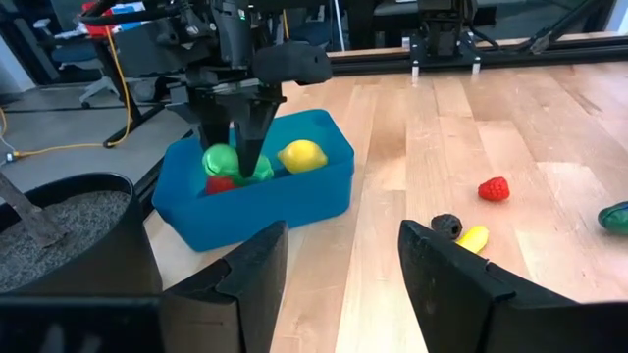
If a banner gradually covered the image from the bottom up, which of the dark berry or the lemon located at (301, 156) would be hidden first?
The dark berry
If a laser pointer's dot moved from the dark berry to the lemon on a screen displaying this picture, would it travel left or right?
Left
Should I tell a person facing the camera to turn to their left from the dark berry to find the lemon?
No
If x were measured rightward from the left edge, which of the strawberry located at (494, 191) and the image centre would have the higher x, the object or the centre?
The object
